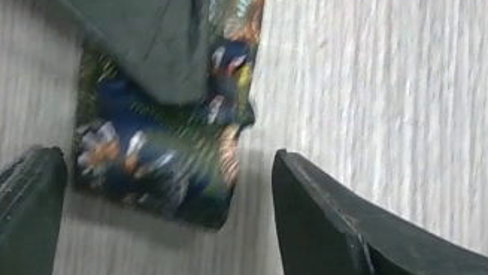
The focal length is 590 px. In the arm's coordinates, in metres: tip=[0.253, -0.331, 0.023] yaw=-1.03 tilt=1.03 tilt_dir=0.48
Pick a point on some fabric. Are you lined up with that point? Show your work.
Fabric: pixel (146, 156)
Spot straight below the gripper: (167, 164)
Gap right in the image ~ -0.006 m
Gap up in the image ~ 0.002 m
Image right, in the arm's axes = (cos(yaw), sin(yaw)) = (cos(-1.03), sin(-1.03)) = (0.515, -0.857)
Image up, in the arm's axes = (-sin(yaw), cos(yaw)) = (0.857, 0.515)
Move = gap right * image right + gap up * image up = -0.006 * (0.515, -0.857) + 0.002 * (0.857, 0.515) = (-0.001, 0.006) m
Target = tip + move = (0.253, -0.331) + (-0.001, 0.006) = (0.252, -0.325) m
Length of the move = sqrt((-0.001)**2 + 0.006**2) = 0.006 m
Lined up (within 0.02 m)? 0.006 < 0.02, so yes
